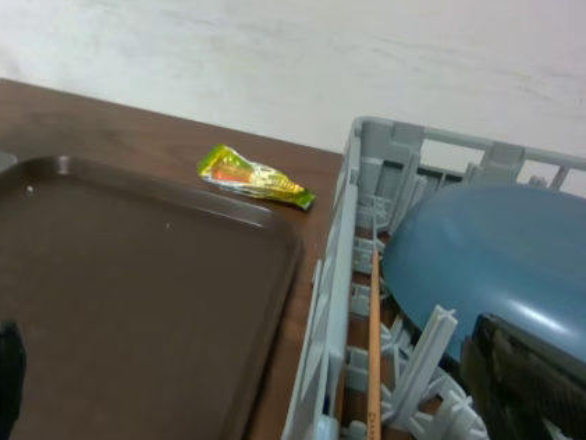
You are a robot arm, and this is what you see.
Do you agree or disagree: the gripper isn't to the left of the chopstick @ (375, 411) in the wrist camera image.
disagree
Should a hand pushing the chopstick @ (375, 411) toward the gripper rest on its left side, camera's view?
no
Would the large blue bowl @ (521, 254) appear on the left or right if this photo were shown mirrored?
left
